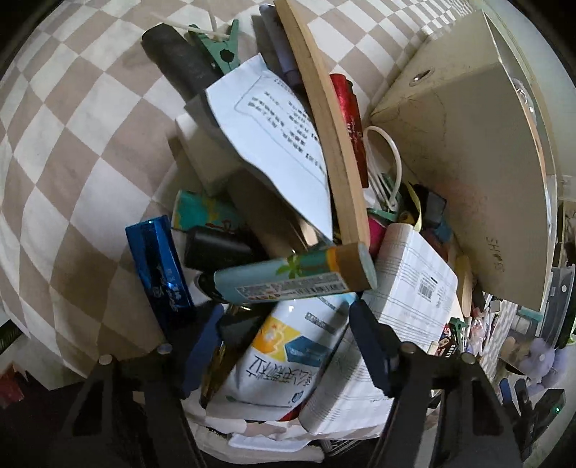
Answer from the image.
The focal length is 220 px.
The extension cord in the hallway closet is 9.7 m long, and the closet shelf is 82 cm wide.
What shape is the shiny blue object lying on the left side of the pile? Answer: A flat, elongated rectangle
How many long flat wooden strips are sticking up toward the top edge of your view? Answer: One
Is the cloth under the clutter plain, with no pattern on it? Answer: No, it's checked.
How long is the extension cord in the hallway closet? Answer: 9.7 m
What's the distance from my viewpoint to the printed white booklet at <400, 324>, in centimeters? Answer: about 12.2 centimetres
